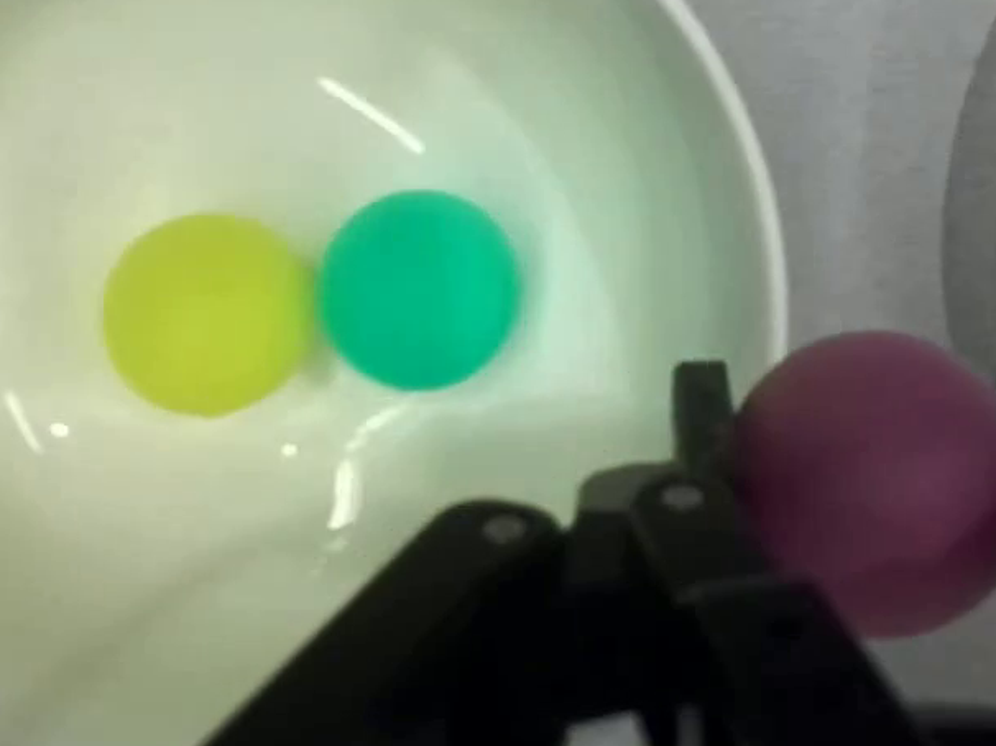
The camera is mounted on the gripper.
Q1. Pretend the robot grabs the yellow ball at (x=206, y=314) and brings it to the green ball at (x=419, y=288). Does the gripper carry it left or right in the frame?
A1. right

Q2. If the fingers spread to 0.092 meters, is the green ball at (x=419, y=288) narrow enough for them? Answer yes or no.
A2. Yes.

